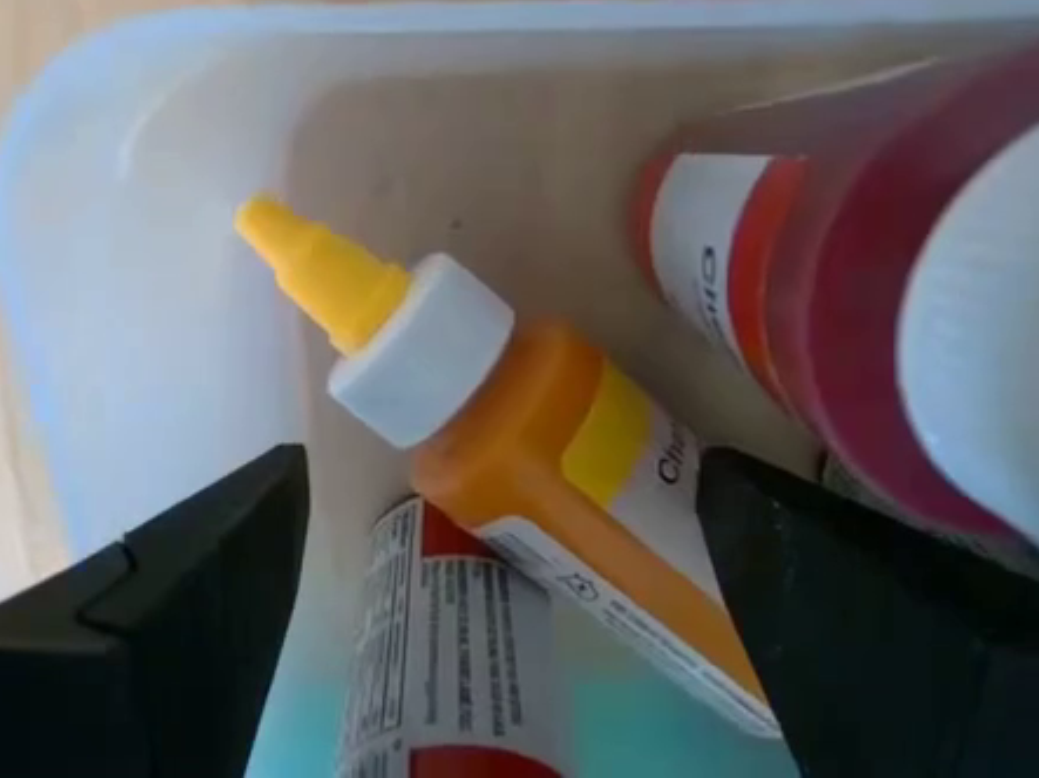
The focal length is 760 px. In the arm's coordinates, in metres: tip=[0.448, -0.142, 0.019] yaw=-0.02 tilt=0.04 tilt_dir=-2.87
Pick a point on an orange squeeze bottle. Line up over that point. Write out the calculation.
Orange squeeze bottle: pixel (512, 425)
Where the gripper would land: (514, 481)
Error right in the picture ≈ -0.001 m
Error up in the picture ≈ 0.014 m
Picture right, in the arm's axes = (cos(yaw), sin(yaw)) = (cos(-0.02), sin(-0.02)) = (1.000, -0.020)
Picture up, in the arm's axes = (-sin(yaw), cos(yaw)) = (0.020, 1.000)
Move = error right × picture right + error up × picture up = -0.001 × (1.000, -0.020) + 0.014 × (0.020, 1.000) = (-0.001, 0.014) m
Goal = tip + move = (0.448, -0.142) + (-0.001, 0.014) = (0.447, -0.128) m
Length of the move = √((-0.001)² + 0.014²) = 0.014 m
Lined up before moving (within 0.02 m)? 0.014 < 0.02, so yes
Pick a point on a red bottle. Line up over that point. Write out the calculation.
Red bottle: pixel (866, 240)
Where the gripper would land: (514, 481)
Error right in the picture ≈ 0.022 m
Error up in the picture ≈ 0.044 m
Picture right, in the arm's axes = (cos(yaw), sin(yaw)) = (cos(-0.02), sin(-0.02)) = (1.000, -0.020)
Picture up, in the arm's axes = (-sin(yaw), cos(yaw)) = (0.020, 1.000)
Move = error right × picture right + error up × picture up = 0.022 × (1.000, -0.020) + 0.044 × (0.020, 1.000) = (0.023, 0.044) m
Goal = tip + move = (0.448, -0.142) + (0.023, 0.044) = (0.471, -0.098) m
Length of the move = √(0.023² + 0.044²) = 0.050 m
Lined up before moving (within 0.02 m)? 0.050 ≥ 0.02, so no
